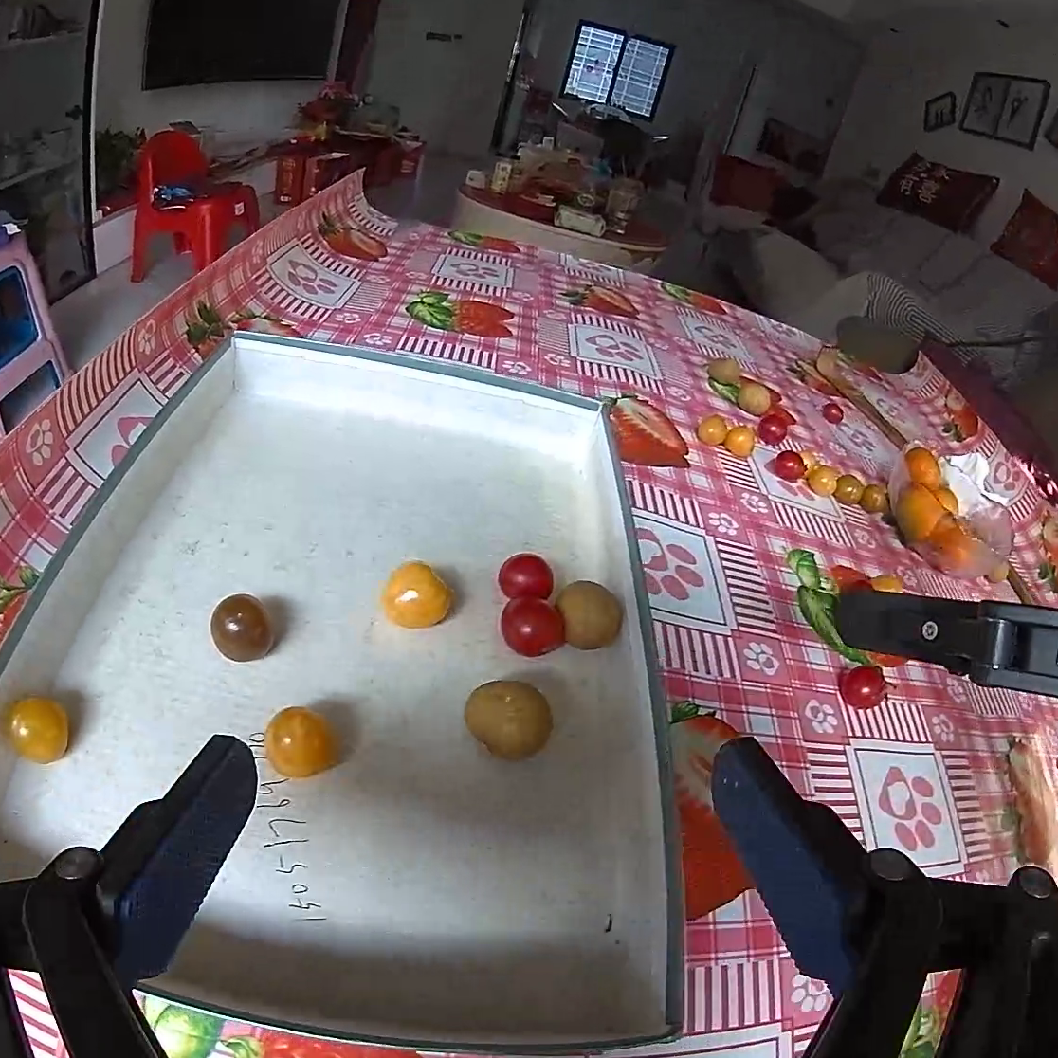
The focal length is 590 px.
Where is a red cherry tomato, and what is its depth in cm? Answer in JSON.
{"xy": [532, 628], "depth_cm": 20.7}
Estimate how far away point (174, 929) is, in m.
0.068
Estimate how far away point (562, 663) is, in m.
0.219
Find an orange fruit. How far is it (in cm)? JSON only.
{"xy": [921, 465], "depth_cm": 34.7}
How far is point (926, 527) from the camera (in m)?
0.327
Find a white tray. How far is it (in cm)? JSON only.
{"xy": [479, 901], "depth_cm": 15.3}
